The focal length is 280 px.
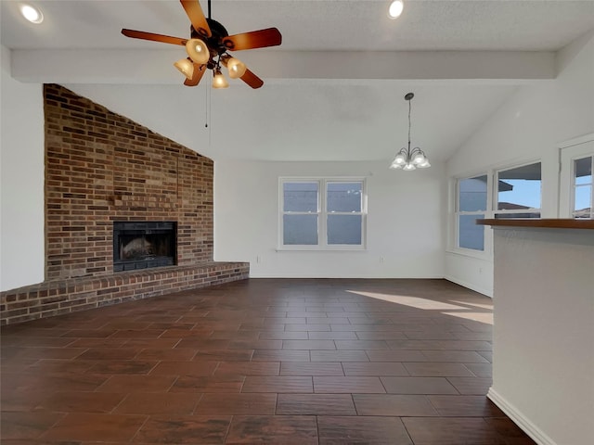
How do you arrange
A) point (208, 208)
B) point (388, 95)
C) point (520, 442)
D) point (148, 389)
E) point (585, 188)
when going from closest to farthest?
point (520, 442) < point (148, 389) < point (585, 188) < point (388, 95) < point (208, 208)

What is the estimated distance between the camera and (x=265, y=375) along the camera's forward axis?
2049mm

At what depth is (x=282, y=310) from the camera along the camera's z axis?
346cm

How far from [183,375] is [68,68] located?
3.18 meters

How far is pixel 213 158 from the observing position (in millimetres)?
5168

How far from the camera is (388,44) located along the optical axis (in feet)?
9.07

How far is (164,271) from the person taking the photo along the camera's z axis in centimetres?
438

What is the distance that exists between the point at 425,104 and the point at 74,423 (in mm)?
4461

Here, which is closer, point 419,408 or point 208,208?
point 419,408

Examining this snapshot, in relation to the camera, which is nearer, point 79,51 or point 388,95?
point 79,51

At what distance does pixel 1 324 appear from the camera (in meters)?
2.88

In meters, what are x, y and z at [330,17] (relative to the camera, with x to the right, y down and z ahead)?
(0.29, -1.75, 2.42)

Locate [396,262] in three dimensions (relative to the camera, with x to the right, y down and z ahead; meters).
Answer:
(1.85, 0.75, 5.25)

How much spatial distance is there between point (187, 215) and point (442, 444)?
4489 mm

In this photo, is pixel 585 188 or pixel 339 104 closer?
pixel 585 188

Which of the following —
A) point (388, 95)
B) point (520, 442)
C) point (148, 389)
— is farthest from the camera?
point (388, 95)

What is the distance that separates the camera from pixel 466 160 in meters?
4.54

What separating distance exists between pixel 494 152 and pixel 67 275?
5.88m

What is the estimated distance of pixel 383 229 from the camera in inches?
206

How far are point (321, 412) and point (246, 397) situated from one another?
19.1 inches

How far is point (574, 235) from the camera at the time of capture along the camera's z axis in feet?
4.25

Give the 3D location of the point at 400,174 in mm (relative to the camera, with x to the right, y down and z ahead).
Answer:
(1891, -873, 5188)

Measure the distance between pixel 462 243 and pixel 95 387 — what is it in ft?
17.1
